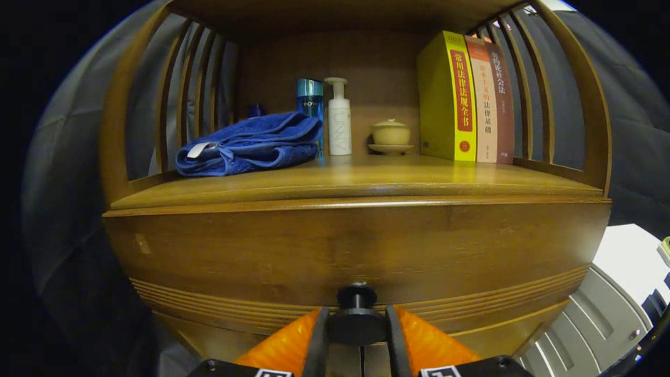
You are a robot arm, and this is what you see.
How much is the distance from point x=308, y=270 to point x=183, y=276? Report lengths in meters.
0.115 m
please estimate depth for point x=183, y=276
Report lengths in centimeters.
14.6 cm
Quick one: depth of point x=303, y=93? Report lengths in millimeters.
438 mm
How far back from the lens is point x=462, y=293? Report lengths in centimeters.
13.2 cm
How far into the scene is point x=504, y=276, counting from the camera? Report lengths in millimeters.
128 mm
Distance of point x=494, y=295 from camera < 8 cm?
no
